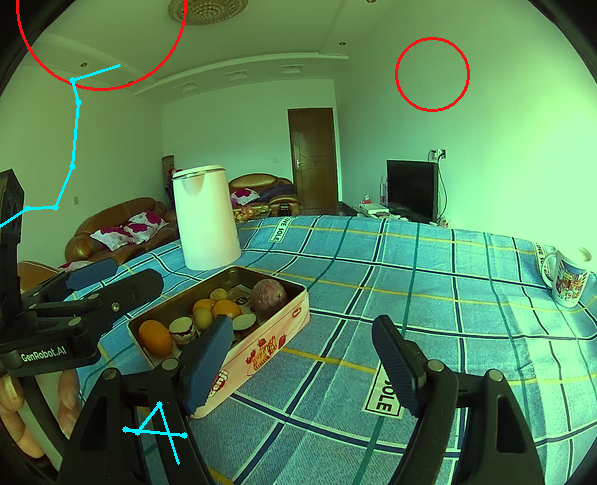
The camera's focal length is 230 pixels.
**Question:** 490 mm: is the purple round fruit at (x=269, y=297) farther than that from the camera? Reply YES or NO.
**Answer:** NO

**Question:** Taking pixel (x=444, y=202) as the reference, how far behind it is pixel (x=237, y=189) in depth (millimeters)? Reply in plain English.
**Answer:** Pixel (x=237, y=189) is farther from the camera than pixel (x=444, y=202) by 2181 mm.

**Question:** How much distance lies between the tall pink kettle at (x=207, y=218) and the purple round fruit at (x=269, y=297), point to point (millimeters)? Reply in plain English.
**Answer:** The Euclidean distance from the tall pink kettle at (x=207, y=218) to the purple round fruit at (x=269, y=297) measures 255 mm.

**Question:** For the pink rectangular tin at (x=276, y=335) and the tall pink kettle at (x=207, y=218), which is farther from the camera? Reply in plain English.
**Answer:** Comparing the tall pink kettle at (x=207, y=218) and the pink rectangular tin at (x=276, y=335), the more distant object is the tall pink kettle.

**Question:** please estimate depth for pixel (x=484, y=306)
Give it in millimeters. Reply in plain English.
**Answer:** Pixel (x=484, y=306) has a depth from the camera of 257 mm.

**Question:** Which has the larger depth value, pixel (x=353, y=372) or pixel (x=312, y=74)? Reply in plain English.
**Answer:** Given pixel (x=353, y=372) and pixel (x=312, y=74), the farther one from the lens is pixel (x=312, y=74).

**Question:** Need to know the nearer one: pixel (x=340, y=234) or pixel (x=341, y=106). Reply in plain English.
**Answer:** Weighing pixel (x=340, y=234) against pixel (x=341, y=106) for camera distance, the nearer is pixel (x=340, y=234).

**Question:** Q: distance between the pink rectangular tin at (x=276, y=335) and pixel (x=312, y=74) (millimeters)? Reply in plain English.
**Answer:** The segment joining the pink rectangular tin at (x=276, y=335) and pixel (x=312, y=74) has a length of 4628 mm.

